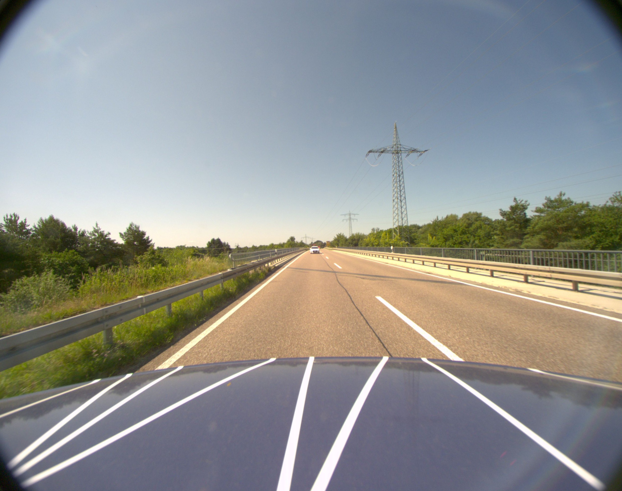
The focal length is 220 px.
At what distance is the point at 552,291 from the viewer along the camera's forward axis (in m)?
6.44

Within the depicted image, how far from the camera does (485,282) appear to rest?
8.27 m

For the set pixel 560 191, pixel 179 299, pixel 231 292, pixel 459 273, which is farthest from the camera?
pixel 560 191

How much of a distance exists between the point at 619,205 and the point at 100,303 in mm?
39877

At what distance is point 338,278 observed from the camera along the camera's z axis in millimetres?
10918

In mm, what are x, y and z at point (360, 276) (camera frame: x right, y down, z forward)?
(2520, 1472, 11338)

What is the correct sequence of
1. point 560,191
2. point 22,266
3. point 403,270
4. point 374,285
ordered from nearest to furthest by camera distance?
point 374,285, point 403,270, point 560,191, point 22,266

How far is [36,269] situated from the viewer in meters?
26.4

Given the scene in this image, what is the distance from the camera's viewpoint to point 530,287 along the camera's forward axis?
7.05 meters

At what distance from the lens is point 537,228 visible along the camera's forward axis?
24.8m

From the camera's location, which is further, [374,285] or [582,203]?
[582,203]

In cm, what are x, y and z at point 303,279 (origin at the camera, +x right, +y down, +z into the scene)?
(-41, 156, 1073)

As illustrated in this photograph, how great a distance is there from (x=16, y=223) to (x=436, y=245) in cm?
7238

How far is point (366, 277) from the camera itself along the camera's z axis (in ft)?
35.3

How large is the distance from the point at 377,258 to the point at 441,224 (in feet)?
163

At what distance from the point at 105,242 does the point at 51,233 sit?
835 centimetres

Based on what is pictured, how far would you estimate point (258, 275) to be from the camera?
10735 mm

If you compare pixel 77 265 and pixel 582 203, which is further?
pixel 77 265

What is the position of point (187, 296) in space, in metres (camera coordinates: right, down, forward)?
(-2.97, 1.16, 5.19)

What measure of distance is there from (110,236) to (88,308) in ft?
150

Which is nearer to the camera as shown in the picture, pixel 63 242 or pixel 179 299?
pixel 179 299

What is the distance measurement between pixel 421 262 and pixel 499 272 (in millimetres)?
5601

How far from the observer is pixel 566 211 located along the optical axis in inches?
888
